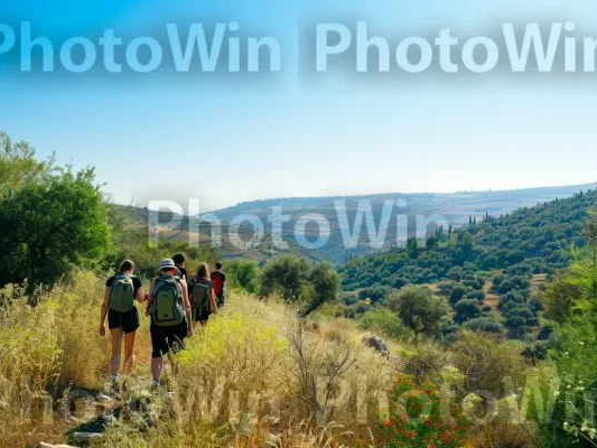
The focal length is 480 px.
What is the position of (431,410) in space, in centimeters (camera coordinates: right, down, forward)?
(150, 210, 542)

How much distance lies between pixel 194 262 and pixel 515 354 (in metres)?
19.5

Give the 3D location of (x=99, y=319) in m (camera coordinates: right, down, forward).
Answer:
(-3.52, 1.69, 8.49)

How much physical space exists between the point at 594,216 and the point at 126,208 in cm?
2518

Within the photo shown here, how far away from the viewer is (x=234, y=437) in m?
4.69

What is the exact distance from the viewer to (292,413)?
5566mm

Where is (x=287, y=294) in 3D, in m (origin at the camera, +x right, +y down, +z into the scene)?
(-0.79, 4.90, 33.59)

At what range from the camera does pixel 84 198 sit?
14.6 meters

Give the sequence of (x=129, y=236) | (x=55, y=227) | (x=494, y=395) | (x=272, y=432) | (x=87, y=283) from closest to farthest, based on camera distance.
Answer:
(x=272, y=432), (x=494, y=395), (x=87, y=283), (x=55, y=227), (x=129, y=236)

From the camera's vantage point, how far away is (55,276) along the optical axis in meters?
14.0

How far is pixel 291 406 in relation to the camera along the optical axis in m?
5.67

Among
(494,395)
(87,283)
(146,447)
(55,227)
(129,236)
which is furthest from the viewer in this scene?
(129,236)

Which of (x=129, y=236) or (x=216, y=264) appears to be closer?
(x=216, y=264)

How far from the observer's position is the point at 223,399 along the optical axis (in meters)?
5.15

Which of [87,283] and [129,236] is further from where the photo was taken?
[129,236]

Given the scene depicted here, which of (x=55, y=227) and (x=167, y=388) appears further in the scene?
(x=55, y=227)

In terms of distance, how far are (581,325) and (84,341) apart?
716 cm

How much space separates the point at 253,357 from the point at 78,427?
6.79 ft

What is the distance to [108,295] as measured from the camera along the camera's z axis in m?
7.07

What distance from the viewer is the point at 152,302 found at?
691 centimetres

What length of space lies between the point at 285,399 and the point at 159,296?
231cm

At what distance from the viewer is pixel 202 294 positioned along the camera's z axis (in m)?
8.85

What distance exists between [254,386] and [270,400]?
0.26 meters
